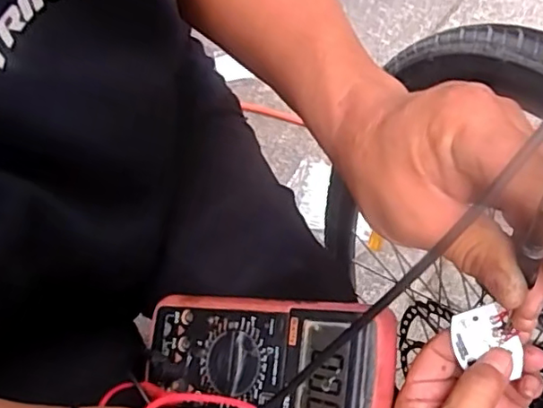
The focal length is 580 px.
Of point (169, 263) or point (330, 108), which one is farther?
point (169, 263)

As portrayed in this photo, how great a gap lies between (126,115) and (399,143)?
141 millimetres

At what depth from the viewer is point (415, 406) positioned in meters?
0.311

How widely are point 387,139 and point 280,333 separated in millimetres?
151

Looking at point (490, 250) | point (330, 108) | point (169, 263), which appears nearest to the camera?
point (490, 250)

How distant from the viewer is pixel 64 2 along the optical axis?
0.273m

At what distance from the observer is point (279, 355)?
366mm

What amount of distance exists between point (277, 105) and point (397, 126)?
766 mm

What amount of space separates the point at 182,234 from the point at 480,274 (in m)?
0.259

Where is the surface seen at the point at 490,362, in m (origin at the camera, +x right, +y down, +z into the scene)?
(0.120, 0.086, 0.295)

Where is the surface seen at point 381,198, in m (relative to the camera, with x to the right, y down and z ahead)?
(0.055, -0.002, 0.285)

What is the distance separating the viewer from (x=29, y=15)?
26.7cm

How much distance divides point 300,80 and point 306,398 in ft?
0.610

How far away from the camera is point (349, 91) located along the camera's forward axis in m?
0.325

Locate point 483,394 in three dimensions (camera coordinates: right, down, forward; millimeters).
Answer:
(110, 99, 279)

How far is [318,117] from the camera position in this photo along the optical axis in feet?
1.097

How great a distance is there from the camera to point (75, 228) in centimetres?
33.3

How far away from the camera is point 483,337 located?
1.004 ft

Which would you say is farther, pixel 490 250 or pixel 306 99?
pixel 306 99

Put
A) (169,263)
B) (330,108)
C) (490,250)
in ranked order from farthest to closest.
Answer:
(169,263), (330,108), (490,250)

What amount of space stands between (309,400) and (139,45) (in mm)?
211

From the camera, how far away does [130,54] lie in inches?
12.40
